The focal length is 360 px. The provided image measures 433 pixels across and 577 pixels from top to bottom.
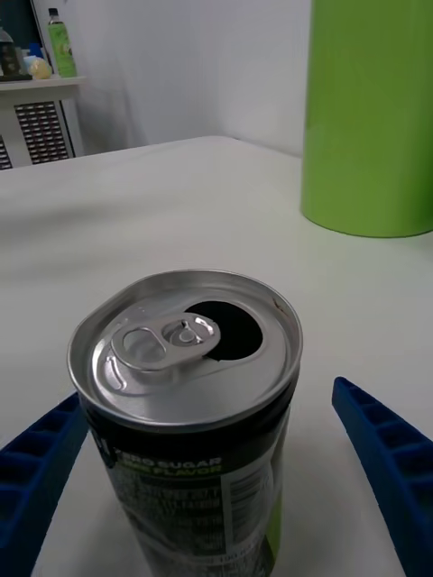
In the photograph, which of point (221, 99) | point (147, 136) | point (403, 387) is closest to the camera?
point (403, 387)

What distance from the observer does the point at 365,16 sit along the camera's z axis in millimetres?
255

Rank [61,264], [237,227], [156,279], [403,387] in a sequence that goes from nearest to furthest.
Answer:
[156,279] → [403,387] → [61,264] → [237,227]

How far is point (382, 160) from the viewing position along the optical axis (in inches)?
11.85

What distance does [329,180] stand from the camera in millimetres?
337

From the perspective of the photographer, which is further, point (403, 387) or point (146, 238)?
point (146, 238)

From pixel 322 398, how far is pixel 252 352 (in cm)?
12.6

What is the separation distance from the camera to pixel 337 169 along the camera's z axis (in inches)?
12.83

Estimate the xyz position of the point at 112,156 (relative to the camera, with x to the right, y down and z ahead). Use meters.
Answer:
(-0.197, -0.265, 0.694)

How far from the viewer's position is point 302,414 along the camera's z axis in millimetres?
181

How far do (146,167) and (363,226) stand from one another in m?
0.408

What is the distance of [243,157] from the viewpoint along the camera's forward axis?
0.631 m

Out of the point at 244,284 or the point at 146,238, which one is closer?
the point at 244,284

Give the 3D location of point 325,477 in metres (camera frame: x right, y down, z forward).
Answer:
(0.049, 0.081, 0.153)

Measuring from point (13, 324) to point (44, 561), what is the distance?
0.553 ft

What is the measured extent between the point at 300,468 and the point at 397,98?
27.7cm

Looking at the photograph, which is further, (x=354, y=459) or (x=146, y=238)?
(x=146, y=238)

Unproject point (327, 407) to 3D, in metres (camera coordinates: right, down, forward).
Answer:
(0.060, 0.060, 0.183)

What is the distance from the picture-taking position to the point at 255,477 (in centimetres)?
7.6

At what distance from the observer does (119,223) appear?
1.332 ft

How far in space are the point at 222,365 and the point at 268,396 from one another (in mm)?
12

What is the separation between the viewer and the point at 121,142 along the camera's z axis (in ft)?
5.273

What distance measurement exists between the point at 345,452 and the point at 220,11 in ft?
2.640
